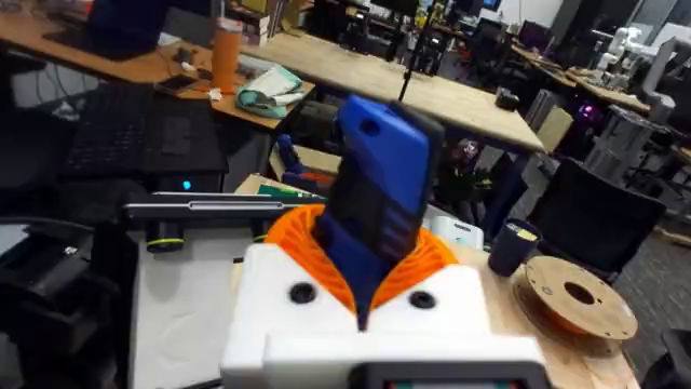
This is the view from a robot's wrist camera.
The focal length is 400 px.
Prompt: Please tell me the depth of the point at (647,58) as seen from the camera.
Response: Around 395.0 cm.

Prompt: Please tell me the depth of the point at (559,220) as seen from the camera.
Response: Around 180.1 cm.

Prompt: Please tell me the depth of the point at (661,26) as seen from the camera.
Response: Around 464.7 cm.

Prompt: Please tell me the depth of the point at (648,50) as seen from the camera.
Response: Around 397.8 cm.

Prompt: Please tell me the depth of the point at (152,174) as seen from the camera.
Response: Around 74.7 cm.

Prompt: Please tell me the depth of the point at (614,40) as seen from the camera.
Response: Around 440.1 cm.

